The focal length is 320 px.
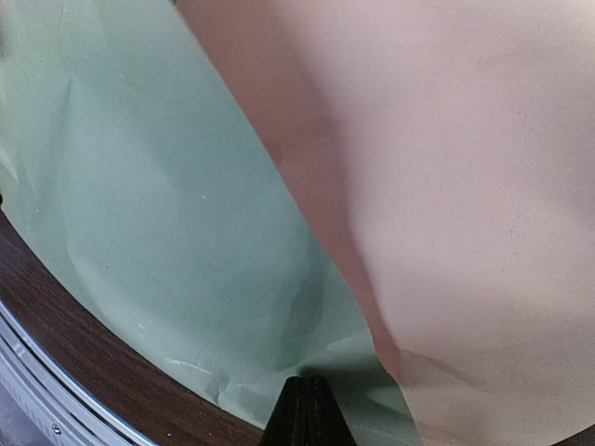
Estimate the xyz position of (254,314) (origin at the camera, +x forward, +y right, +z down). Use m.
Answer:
(0.093, -0.015, 0.029)

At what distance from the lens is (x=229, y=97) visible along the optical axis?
86 mm

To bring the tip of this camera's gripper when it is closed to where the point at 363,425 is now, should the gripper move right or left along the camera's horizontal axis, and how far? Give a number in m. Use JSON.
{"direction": "right", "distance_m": 0.019}

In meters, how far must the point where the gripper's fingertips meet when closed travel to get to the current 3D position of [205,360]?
0.038

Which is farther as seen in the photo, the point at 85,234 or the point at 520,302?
the point at 85,234

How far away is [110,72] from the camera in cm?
9.5

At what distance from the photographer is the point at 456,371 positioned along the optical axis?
0.261ft

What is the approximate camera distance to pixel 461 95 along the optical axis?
0.070m

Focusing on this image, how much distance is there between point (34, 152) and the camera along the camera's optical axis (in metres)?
0.118

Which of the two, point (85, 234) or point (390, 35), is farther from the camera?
point (85, 234)

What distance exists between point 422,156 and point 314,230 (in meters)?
0.035

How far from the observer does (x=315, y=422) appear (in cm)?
6.8

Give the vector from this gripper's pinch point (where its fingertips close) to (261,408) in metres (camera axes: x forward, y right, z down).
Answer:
(0.007, -0.016, 0.013)

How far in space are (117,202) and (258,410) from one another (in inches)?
3.63

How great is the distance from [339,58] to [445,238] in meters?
0.056

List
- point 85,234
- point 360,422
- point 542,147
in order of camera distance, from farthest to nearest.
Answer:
point 85,234 > point 360,422 > point 542,147

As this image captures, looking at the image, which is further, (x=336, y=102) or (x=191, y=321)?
(x=191, y=321)

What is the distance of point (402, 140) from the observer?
7.7 cm

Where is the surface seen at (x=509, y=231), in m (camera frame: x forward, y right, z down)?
(0.071, 0.055, 0.003)

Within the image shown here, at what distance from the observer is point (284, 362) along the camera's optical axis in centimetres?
9.3

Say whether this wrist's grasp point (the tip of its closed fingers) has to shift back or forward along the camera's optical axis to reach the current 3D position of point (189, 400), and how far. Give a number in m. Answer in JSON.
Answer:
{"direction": "forward", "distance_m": 0.019}

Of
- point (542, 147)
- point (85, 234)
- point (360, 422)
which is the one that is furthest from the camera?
point (85, 234)

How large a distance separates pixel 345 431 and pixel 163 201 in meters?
0.086

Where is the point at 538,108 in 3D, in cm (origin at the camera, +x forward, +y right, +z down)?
(6.4, 6.4, -3.0)

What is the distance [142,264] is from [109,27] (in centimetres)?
9.5

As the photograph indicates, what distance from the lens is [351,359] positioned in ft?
0.283

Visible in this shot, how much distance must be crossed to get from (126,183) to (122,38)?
0.185 ft
